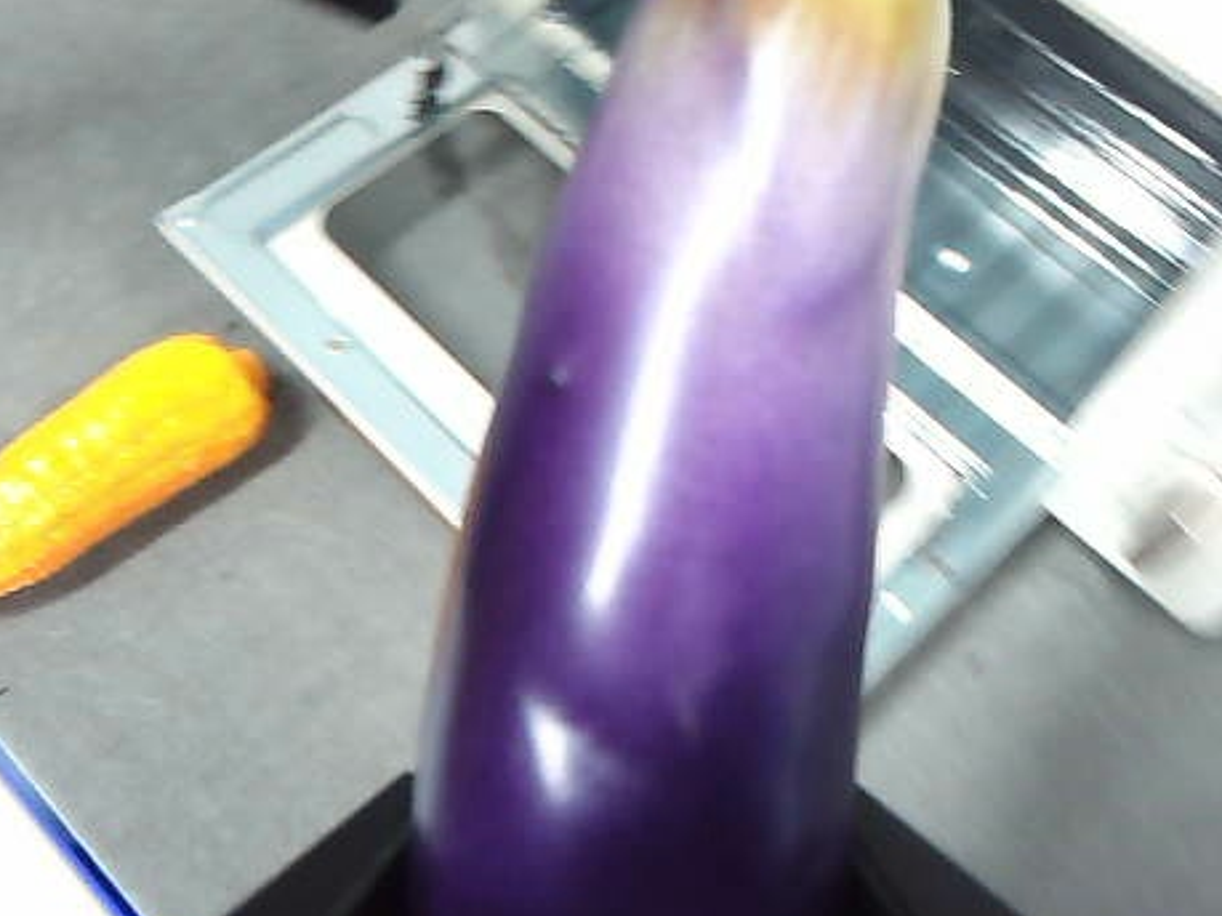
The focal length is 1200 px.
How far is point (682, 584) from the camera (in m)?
0.084
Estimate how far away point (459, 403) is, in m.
0.447
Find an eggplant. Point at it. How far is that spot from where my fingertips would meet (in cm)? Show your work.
Where the fingertips would meet: at (619, 809), depth ≈ 12.3 cm
Eggplant: at (645, 709), depth ≈ 8.3 cm
Forward = object depth - fingertip depth = 8.3 - 12.3 = -4.0 cm
Right of the fingertips ≈ 0.1 cm
Down from the fingertips ≈ -1.7 cm
Total distance = sqrt(forward^2 + right^2 + down^2) = sqrt((-4.0)^2 + 0.1^2 + (-1.7)^2) = 4.3 cm
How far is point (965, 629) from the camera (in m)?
0.426
